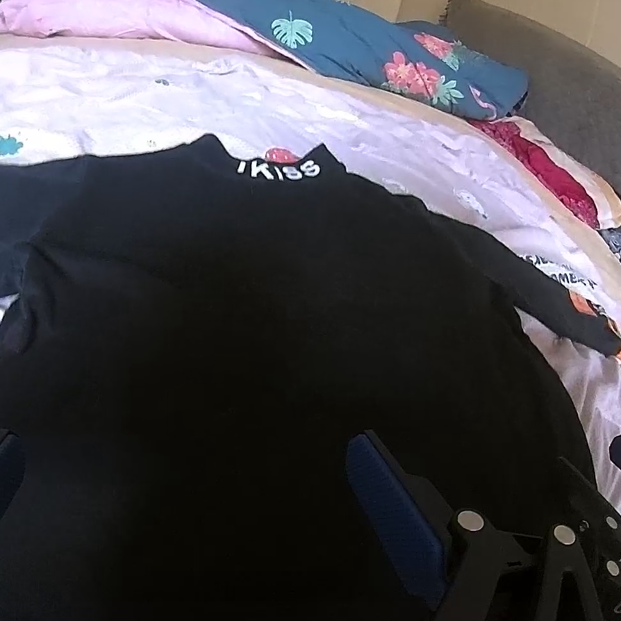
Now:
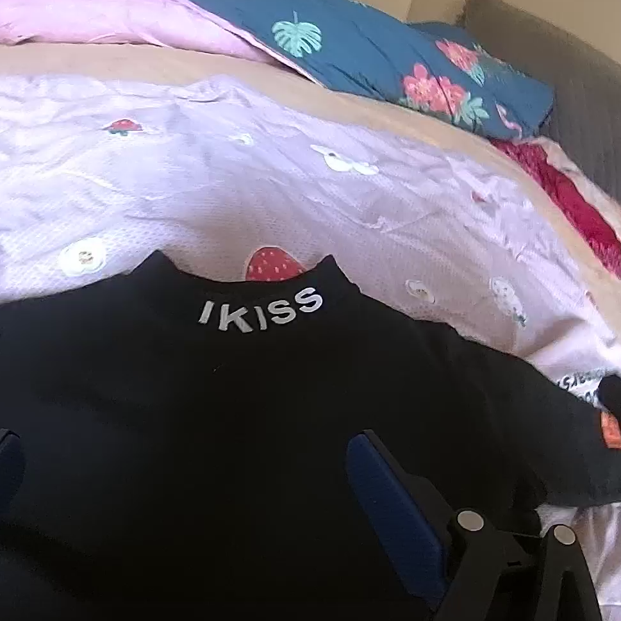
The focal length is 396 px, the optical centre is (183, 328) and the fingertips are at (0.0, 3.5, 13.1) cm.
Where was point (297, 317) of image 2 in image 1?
[303, 177]
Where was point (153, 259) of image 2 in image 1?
[206, 137]
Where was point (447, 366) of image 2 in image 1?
[418, 216]
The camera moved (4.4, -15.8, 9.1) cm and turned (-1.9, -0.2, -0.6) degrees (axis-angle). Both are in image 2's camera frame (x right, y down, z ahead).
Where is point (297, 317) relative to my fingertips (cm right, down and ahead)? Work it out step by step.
Same point in image 1: (303, 177)
Lens distortion: too large to triangulate
Estimated depth ≈ 27.3 cm
Right of the camera ≈ 8.1 cm
Down from the camera ≈ -0.8 cm
From the fingertips = (right, down, depth) - fingertips = (8.1, -0.8, 27.3) - (0.0, 3.5, 13.1) = (8.1, -4.3, 14.2) cm
Between the fingers? no
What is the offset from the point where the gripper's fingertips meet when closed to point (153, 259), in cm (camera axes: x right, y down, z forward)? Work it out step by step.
Same point in image 1: (206, 137)
Lens distortion: too large to triangulate
Estimated depth ≈ 27.0 cm
Right of the camera = (x - centre x) · depth / focal length = (153 - 183) · 27.0 / 396 = -2.0 cm
Down from the camera = (y - centre y) · depth / focal length = (259 - 328) · 27.0 / 396 = -4.7 cm
From the fingertips = (right, down, depth) - fingertips = (-2.0, -4.7, 27.0) - (0.0, 3.5, 13.1) = (-2.0, -8.2, 13.9) cm
Between the fingers? no
